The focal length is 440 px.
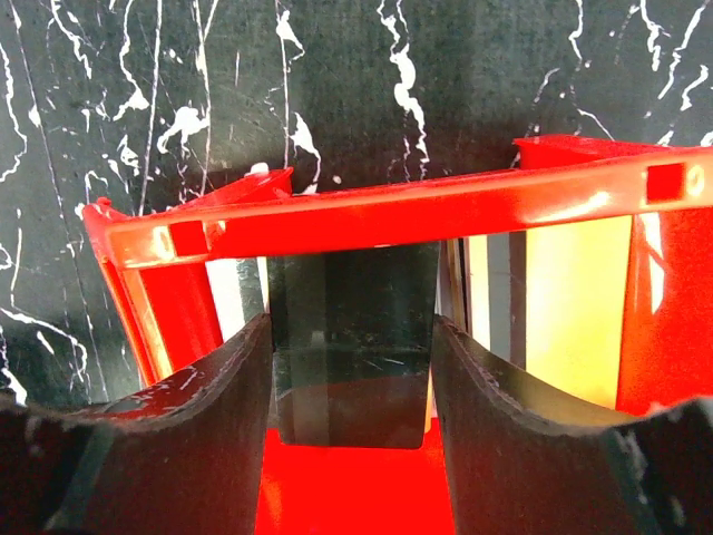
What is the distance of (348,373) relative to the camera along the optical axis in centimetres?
15.1

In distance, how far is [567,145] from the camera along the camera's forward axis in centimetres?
12.0

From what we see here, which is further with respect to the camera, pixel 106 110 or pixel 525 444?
pixel 106 110

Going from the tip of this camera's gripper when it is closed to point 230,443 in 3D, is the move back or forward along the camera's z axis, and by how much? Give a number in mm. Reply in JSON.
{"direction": "back", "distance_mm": 56}

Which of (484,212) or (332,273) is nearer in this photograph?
(484,212)

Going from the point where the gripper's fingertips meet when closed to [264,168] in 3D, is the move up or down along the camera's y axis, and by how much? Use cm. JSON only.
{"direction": "up", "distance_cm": 5.7}

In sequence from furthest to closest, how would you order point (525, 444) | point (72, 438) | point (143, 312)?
1. point (143, 312)
2. point (525, 444)
3. point (72, 438)

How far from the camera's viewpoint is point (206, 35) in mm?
144

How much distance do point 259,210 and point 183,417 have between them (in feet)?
0.13

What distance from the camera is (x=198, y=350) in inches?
5.84

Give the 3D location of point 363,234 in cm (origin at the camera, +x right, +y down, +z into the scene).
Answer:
(0.1, -0.8, 8.8)

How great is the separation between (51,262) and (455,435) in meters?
0.17

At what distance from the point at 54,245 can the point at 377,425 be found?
0.14 metres

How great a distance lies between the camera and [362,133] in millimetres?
152

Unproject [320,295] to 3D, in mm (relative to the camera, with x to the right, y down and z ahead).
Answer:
(-13, 8, 142)

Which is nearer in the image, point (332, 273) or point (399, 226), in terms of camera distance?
point (399, 226)

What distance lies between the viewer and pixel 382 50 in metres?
0.14

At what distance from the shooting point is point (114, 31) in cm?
14.5

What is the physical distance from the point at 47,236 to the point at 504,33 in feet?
0.60

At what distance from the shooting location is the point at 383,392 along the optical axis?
152 mm

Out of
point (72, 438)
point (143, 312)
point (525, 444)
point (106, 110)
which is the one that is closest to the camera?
point (72, 438)

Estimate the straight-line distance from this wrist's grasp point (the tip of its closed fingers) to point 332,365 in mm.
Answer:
15

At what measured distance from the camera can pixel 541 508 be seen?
0.07m

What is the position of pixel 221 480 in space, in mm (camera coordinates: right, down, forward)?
(-28, 42, 87)

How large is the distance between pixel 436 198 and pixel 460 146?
0.08 meters

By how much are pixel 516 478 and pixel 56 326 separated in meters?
0.19

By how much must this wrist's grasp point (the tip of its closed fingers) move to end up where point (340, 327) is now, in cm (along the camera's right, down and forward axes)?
(-0.5, -0.1, -0.4)
